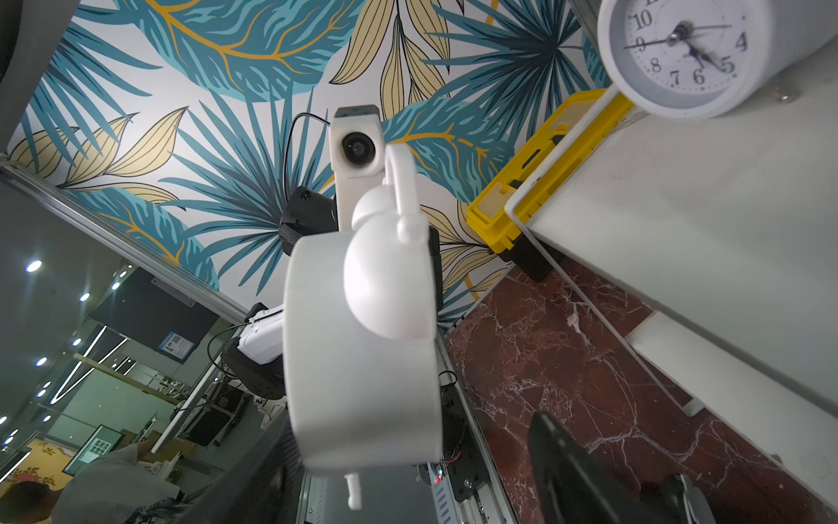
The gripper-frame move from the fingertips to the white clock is 13.7 centimetres right, 10.6 centimetres up and 11.0 centimetres forward.
